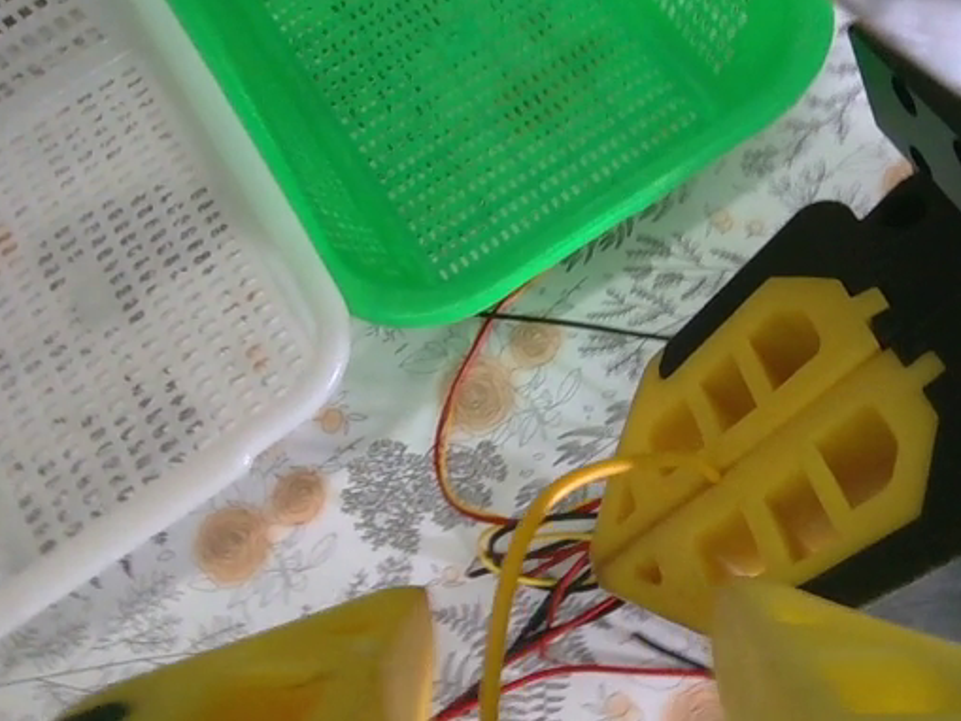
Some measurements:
- The green basket at column 467, row 78: still ahead of the fingertips after they advance 0.28 metres in the direction they face? Format: JSON
- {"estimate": true}
- The white basket at column 148, row 318: still ahead of the fingertips after they advance 0.57 metres in the direction they face? Format: JSON
- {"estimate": false}
- What vertical offset, in the gripper frame, lies between the green basket at column 467, row 78 and the gripper's approach axis, in m? Format: JSON Use signs: + is up.
- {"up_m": 0.026}
